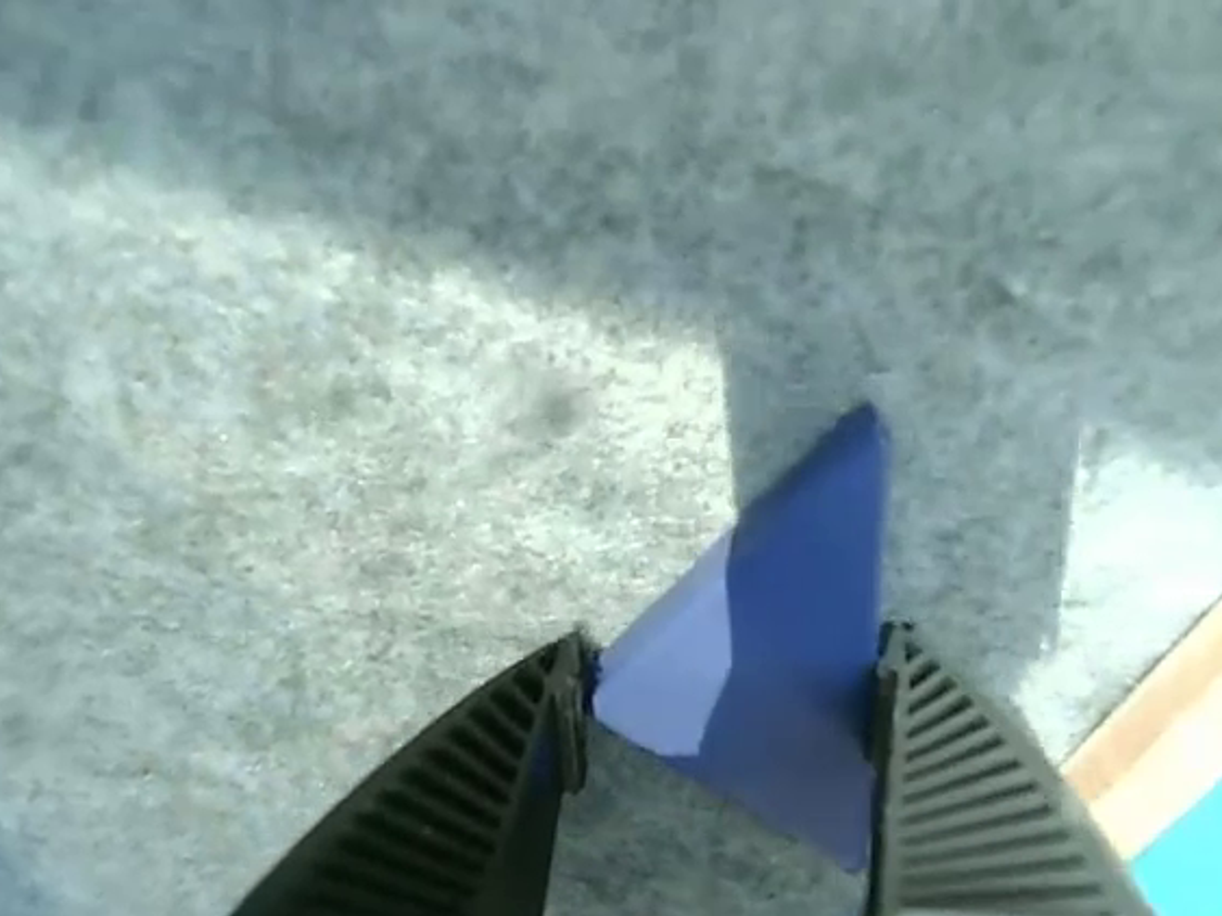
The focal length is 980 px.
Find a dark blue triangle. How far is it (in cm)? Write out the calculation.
Location: (769, 643)
Endpoints: (632, 623), (877, 638)
Apparent span = sqrt((877 - 632)**2 + (638 - 623)**2) = 245 px
True span ~ 2.8 cm
Depth = focal length * true span / apparent span = 980 * 2.8 / 245 = 11.2 cm
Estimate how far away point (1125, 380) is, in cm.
10.0
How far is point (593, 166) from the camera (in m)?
0.09
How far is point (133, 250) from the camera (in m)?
0.10
